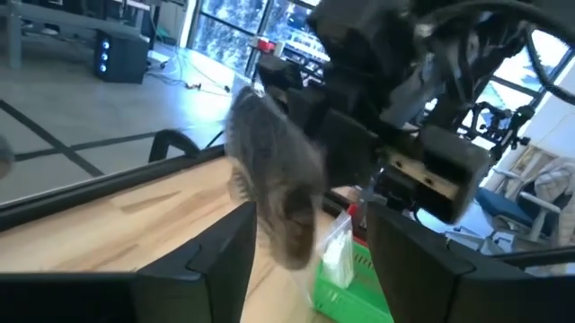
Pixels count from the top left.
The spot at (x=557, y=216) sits 80.9 in from the camera.
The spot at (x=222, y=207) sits 19.0 in from the camera.
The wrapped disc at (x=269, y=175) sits 5.5 in from the camera.
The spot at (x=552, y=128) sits 119.4 in from the camera.
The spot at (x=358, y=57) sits 6.8 in from the camera.
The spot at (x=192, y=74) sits 169.2 in from the camera.
